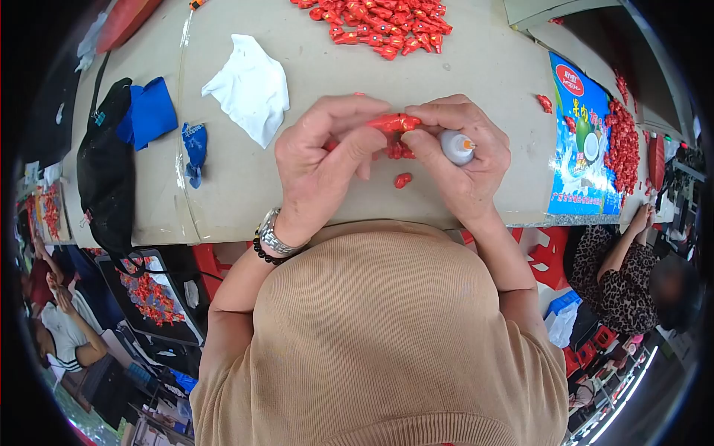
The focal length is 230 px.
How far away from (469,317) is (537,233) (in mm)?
1302

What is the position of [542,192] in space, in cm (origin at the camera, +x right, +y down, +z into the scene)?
(28.7, -6.8, 28.5)

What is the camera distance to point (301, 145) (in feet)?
0.467

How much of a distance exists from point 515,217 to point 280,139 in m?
0.340

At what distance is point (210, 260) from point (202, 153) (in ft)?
1.726

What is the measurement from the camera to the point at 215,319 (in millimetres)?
242

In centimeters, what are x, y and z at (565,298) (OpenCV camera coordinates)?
(181.5, 58.5, 140.6)

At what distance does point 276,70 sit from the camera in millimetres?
177

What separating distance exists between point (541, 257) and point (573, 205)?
1.105 m

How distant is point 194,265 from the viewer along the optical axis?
0.518m

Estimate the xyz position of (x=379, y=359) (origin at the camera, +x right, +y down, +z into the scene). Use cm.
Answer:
(1.0, 9.3, 15.0)

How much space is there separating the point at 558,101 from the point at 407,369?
1.426 feet

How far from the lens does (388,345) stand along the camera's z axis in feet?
0.521

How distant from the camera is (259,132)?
0.699 ft

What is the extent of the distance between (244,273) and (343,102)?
211mm

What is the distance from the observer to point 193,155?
0.195 metres

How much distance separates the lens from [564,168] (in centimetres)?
26.9

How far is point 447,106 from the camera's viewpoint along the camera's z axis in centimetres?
12.8
